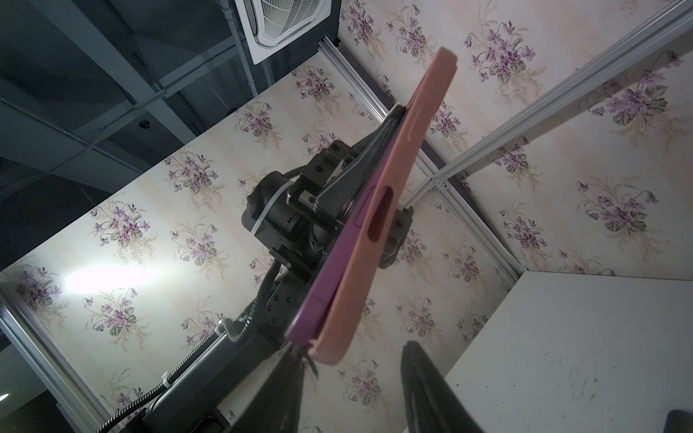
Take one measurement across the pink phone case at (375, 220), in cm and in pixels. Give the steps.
Physical size ~ 14.1 cm
Opposite edges: (321, 362), (443, 47)
Size in the image = sqrt((443 - 321)**2 + (362 - 47)**2) = 338 px
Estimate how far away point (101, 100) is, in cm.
200.5
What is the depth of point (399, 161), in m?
0.10
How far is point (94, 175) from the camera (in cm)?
228.5
